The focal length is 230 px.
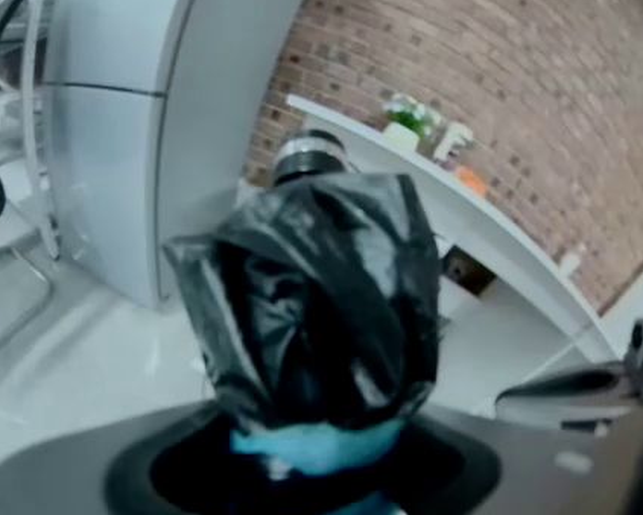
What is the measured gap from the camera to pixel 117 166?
400 mm

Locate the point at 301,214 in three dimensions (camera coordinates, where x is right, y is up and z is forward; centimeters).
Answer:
(-0.6, 1.4, 7.5)

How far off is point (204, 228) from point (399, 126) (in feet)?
2.524

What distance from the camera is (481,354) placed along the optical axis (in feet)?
2.431

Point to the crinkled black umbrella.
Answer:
(324, 293)

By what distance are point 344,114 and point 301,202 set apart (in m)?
0.873

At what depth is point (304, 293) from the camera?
2.71 inches

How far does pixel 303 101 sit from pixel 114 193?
19.82 inches

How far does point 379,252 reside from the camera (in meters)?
0.078

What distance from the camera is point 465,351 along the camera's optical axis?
81.2 cm

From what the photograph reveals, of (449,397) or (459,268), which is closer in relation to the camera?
(449,397)

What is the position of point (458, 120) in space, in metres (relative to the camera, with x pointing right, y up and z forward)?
(0.488, 0.494, 0.711)

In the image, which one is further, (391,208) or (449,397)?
(449,397)

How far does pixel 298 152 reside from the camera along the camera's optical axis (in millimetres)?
117

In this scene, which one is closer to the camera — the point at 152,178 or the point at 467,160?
the point at 152,178

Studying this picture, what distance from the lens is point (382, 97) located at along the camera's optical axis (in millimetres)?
732

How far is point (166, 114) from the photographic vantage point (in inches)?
15.15
